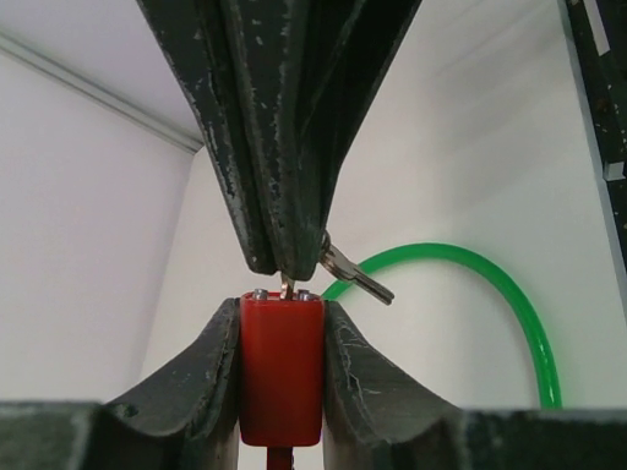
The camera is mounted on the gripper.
The depth of the surface at (113, 136) exceeds that of the surface at (608, 99) by 56.3 cm.
The depth of the surface at (445, 64) is 52.4 cm.
The distance of the surface at (608, 99) from the surface at (445, 64) is about 18.2 cm.
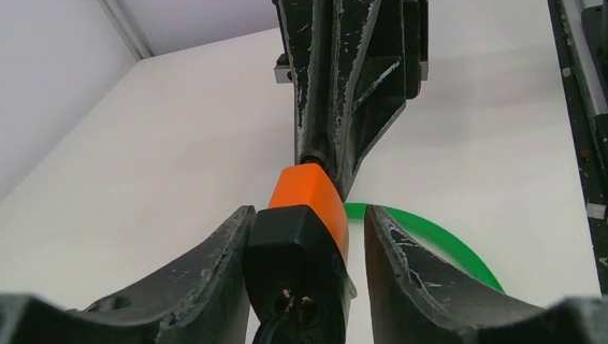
The depth of the surface at (268, 105) exceeds that of the surface at (231, 317) by 46.6 cm.
The depth of the surface at (570, 104) is 40.3 cm.
The distance of the surface at (114, 76) from the surface at (63, 244) is about 44.1 cm.
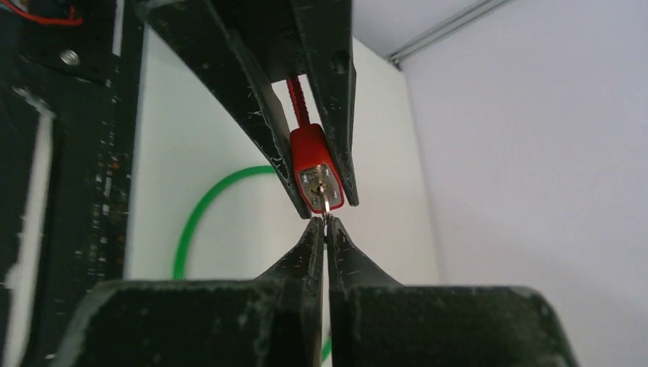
The depth of the surface at (20, 24) is 30.4 cm.
The distance of the surface at (217, 129) from the surface at (67, 263) is about 22.7 cm.
